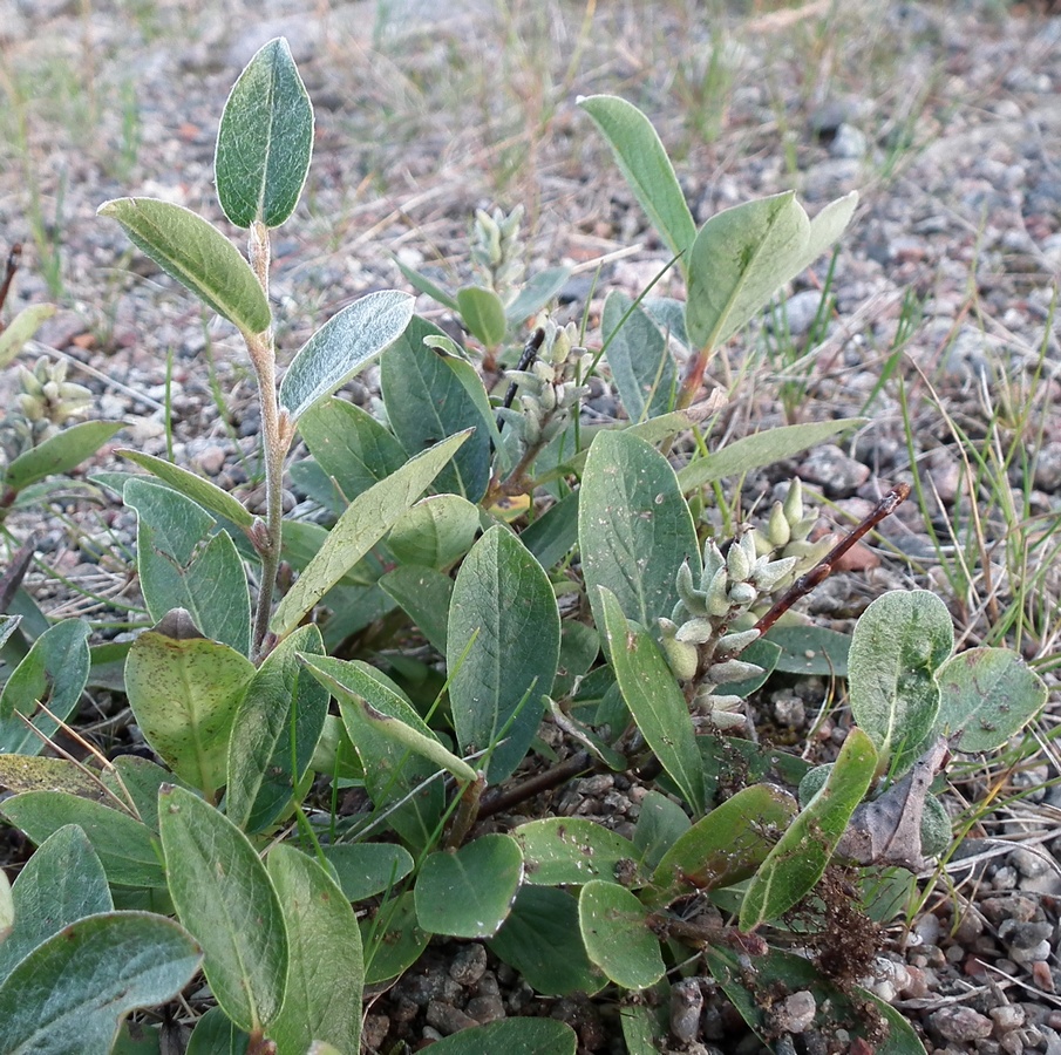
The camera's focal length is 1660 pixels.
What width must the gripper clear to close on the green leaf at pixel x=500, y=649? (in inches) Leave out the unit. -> 0.7
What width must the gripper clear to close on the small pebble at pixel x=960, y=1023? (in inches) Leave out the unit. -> 0.2
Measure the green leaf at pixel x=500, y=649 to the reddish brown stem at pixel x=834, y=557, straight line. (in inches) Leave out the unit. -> 2.1
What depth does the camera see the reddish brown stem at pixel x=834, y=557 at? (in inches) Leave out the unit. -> 10.1
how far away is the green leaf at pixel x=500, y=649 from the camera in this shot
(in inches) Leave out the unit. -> 10.4
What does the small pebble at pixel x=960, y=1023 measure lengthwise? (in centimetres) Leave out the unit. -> 1.0
